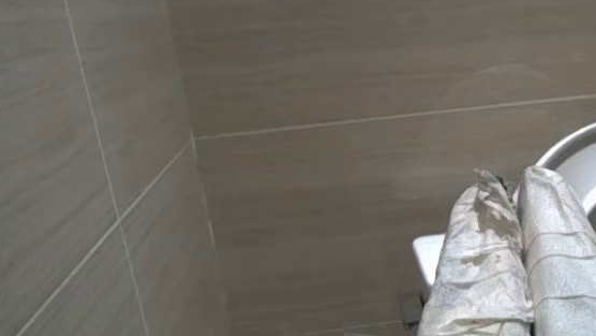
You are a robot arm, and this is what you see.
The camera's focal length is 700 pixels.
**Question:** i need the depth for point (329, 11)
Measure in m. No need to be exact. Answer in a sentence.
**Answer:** From the viewpoint of this photo, point (329, 11) is 0.89 m away.

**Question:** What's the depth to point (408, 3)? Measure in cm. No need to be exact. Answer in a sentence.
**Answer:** The distance from the camera to point (408, 3) is 88 cm.

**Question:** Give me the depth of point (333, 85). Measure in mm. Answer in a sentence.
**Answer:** Seen from the camera, point (333, 85) lies at a depth of 912 mm.

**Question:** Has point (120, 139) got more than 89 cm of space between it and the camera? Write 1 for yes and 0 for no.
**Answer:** 0

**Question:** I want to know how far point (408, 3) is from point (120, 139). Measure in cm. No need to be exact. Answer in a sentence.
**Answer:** Point (408, 3) and point (120, 139) are 42 cm apart.

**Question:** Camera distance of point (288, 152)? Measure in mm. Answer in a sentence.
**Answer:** Seen from the camera, point (288, 152) lies at a depth of 935 mm.

